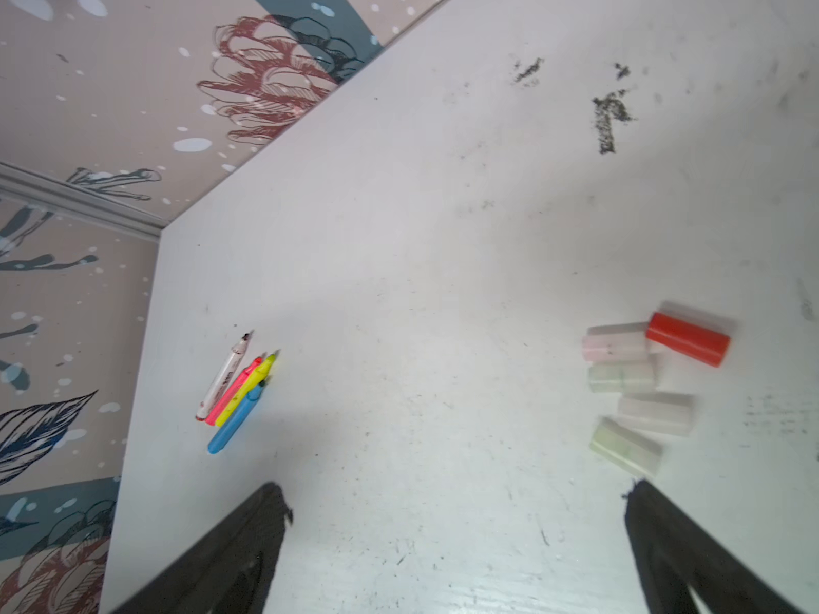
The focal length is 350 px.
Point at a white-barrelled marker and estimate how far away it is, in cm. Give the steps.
Location: (224, 377)
Endpoints: (199, 420), (250, 332)
Apparent size = √((250 − 199)² + (420 − 332)²) = 102 px
Real size ≈ 12.9 cm
Depth = focal length × real size ÷ apparent size = 350 × 12.9 ÷ 102 = 44.3 cm
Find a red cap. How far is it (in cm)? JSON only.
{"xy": [688, 340], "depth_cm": 18.9}
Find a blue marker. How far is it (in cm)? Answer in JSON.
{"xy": [235, 422], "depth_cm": 41.2}
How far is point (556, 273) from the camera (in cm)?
25.0
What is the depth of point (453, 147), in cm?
32.7
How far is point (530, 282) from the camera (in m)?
0.259
